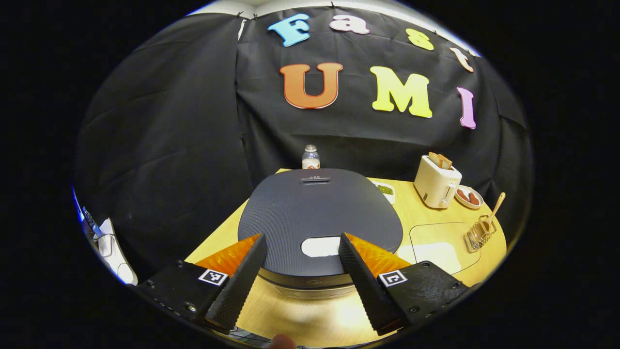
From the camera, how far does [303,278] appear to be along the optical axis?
0.370ft

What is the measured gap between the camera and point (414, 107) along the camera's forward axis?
1.775ft

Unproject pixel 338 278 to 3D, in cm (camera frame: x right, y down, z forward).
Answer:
(2.9, 11.1, 11.5)

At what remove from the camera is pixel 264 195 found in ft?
0.71

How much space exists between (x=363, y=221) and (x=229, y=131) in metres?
0.79

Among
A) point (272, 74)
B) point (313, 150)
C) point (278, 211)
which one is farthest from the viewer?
point (272, 74)

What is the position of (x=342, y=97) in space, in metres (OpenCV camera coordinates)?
(0.154, -0.411, 0.612)

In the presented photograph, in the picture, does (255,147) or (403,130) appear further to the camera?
(255,147)

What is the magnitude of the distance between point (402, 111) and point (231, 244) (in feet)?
2.85

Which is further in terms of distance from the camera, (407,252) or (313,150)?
(313,150)

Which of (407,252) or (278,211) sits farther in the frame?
(407,252)

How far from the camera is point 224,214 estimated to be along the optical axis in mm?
784

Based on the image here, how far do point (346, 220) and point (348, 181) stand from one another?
93 millimetres

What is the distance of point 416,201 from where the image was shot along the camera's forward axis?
455mm

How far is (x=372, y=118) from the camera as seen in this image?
0.62 meters

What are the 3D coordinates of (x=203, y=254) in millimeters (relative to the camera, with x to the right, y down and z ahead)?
(-258, 216, 265)

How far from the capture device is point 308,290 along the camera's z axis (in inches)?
5.04

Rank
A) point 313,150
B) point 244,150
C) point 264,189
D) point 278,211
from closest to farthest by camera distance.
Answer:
point 278,211 < point 264,189 < point 313,150 < point 244,150

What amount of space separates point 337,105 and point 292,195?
0.59 m

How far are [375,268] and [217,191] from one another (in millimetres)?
839

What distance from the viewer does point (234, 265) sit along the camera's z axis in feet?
0.27

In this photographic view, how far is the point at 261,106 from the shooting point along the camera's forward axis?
0.68 metres

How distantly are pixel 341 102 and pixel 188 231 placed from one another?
108.0 cm
